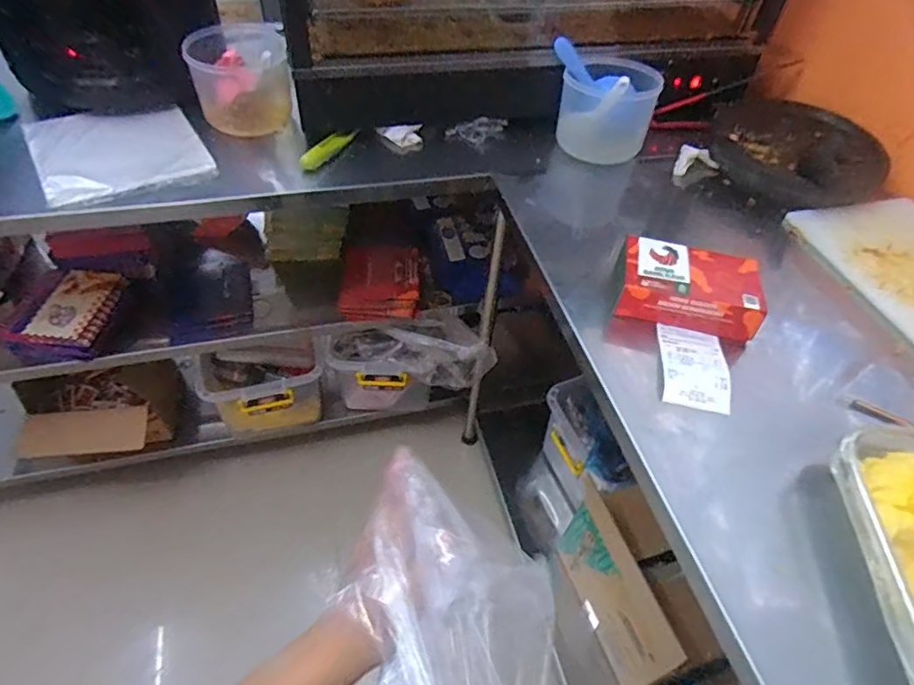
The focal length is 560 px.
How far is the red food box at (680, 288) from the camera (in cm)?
74.6
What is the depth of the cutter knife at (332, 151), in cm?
97.4
